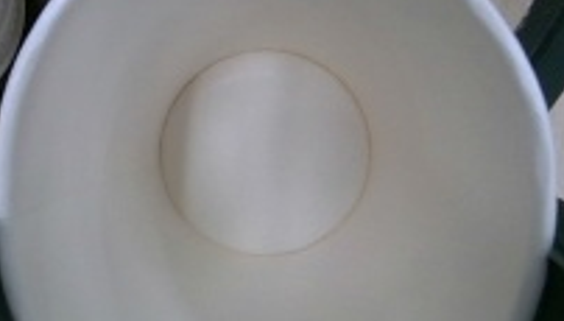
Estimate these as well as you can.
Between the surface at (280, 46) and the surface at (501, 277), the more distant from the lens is the surface at (280, 46).
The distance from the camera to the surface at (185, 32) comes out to 11cm.
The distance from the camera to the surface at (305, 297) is 12cm.
